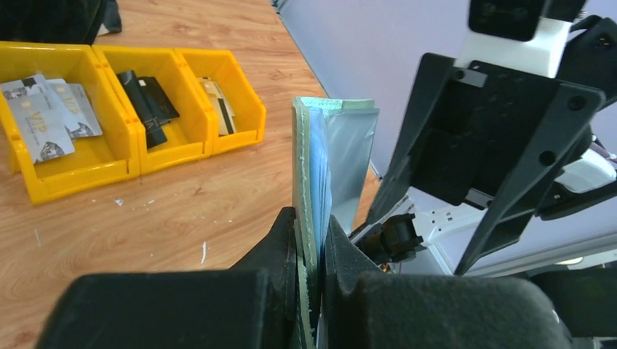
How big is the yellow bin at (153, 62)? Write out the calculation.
True span ≈ 18.3 cm
Edges: (138, 48), (183, 162)
Span in pixels = sqrt((183 - 138)^2 + (162 - 48)^2) = 123 px
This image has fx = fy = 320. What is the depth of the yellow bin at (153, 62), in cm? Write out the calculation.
Depth = focal length * true span / span in pixels = 320 * 18.3 / 123 = 47.6 cm
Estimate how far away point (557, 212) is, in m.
0.48
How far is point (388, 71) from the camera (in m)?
0.88
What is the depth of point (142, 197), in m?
0.45
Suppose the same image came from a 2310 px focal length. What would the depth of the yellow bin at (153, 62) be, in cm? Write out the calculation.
Depth = focal length * true span / span in pixels = 2310 * 18.3 / 123 = 343.7 cm
